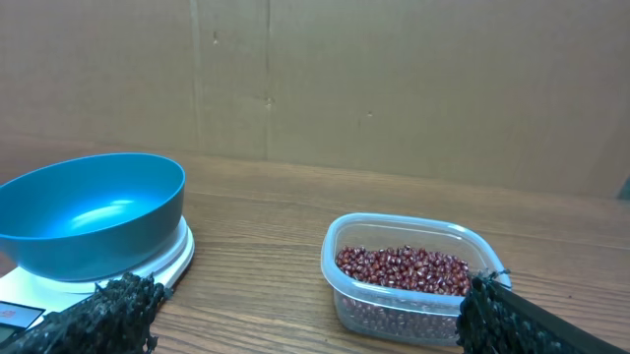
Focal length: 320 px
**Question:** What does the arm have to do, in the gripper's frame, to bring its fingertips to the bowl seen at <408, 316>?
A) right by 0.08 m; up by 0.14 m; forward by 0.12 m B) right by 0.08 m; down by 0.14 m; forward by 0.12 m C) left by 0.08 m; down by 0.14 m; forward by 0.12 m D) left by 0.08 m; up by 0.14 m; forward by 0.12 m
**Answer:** B)

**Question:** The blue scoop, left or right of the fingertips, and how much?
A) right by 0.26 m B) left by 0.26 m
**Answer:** B)

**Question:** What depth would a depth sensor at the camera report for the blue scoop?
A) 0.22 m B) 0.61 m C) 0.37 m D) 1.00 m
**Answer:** C)

